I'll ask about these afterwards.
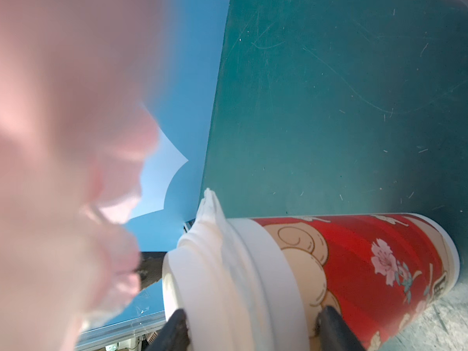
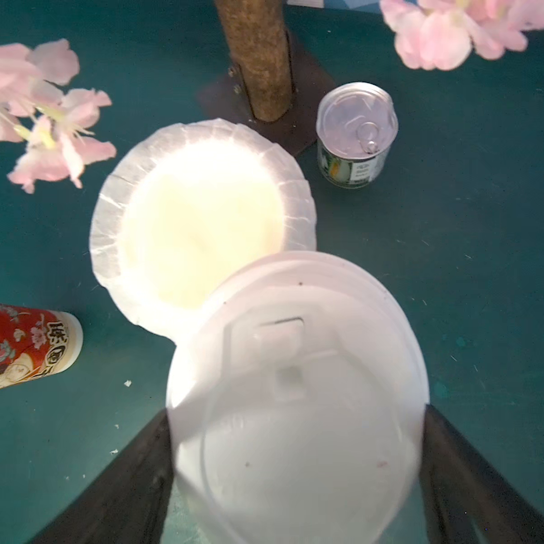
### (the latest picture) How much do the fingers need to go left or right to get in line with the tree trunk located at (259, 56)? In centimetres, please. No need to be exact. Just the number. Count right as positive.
-3

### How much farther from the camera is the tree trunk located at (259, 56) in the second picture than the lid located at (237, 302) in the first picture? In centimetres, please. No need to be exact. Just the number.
18

